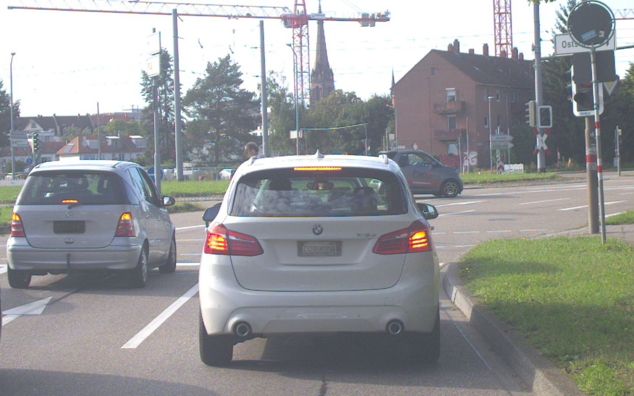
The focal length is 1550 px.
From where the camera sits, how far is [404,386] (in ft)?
35.2

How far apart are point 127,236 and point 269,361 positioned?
739 centimetres

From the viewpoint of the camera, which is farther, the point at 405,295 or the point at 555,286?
the point at 555,286

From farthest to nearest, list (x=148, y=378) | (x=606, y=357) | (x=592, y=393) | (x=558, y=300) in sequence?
(x=558, y=300)
(x=148, y=378)
(x=606, y=357)
(x=592, y=393)

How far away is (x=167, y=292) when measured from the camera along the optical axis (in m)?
18.4

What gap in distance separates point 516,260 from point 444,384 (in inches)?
361

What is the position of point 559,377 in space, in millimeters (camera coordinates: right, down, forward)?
(1533, 1129, 9810)

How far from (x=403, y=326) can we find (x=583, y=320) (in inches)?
90.7

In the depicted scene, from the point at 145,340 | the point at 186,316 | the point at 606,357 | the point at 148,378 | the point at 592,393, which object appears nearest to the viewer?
the point at 592,393

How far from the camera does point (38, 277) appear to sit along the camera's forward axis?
747 inches

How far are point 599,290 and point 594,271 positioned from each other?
2699 millimetres

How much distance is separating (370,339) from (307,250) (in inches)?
34.0

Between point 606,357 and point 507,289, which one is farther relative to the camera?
point 507,289

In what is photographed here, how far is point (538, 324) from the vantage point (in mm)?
12560

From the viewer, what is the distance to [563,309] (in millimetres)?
13519

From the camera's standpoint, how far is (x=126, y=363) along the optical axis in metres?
12.0

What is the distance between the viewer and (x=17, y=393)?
10.4m

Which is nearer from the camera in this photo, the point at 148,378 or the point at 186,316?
the point at 148,378

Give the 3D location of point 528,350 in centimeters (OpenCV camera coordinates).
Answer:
(154, 111, 1131)

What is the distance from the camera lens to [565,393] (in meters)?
9.18

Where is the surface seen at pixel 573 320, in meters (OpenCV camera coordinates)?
(2.08, 0.99, 12.61)

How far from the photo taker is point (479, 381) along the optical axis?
10.9 m

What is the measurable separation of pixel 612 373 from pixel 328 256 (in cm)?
237
